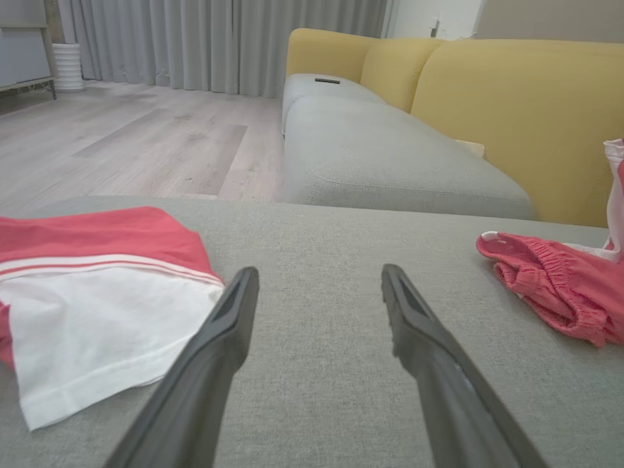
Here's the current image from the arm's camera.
Not the pixel distance, the real one: how far is the spot at 584,299 from point 579,399, in centimetres? Just the number.
Answer: 8.0
So which is further, point 539,211 or point 374,50?
Answer: point 374,50
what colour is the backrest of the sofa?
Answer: the sofa's backrest is yellow.
So how far away from us is point 132,37 in this picture, in centimetres? Just the number.
Answer: 325.5
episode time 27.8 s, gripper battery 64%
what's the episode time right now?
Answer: the episode time is 27.8 s.
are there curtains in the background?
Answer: yes, there are curtains hanging at the back of the room.
What's the depth to the spot at 584,299, in centimetres? Just the number.
Answer: 24.5
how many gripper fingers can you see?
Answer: there are two gripper fingers in view.
